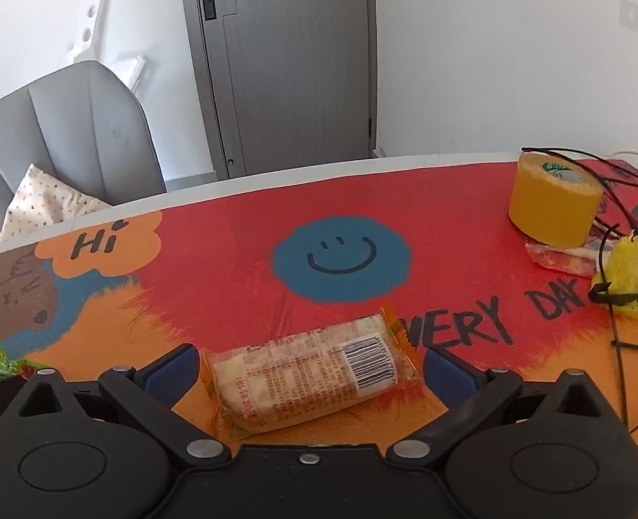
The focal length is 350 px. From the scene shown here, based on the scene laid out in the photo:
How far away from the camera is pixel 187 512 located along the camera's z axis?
39 millimetres

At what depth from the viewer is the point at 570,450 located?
0.047m

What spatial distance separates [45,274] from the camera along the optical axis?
24.3 cm

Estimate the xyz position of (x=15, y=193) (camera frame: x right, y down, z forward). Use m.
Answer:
(-0.643, -0.144, 0.530)

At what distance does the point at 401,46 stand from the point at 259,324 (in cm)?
142.1

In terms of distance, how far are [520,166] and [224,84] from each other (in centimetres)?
155.7

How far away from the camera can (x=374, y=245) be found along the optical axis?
247 millimetres

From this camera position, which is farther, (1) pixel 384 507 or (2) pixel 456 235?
(2) pixel 456 235

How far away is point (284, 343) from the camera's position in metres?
0.156

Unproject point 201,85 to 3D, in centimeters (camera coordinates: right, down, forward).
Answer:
(-54.2, -81.4, 143.9)

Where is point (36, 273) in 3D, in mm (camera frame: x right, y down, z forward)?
(-257, 12, 245)

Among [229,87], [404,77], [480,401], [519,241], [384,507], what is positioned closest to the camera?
[384,507]

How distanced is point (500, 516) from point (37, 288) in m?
0.330

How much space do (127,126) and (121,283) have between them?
1.832ft

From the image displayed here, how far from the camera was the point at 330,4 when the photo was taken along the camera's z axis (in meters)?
1.314

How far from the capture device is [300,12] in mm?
1318

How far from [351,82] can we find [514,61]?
41.94 inches

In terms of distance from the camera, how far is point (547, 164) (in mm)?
241

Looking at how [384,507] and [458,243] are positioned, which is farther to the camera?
[458,243]

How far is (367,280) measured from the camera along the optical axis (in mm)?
222

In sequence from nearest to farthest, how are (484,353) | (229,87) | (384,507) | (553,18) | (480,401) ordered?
1. (384,507)
2. (480,401)
3. (484,353)
4. (553,18)
5. (229,87)

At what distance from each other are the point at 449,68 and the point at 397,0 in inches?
19.39

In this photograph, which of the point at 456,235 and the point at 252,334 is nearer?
the point at 252,334
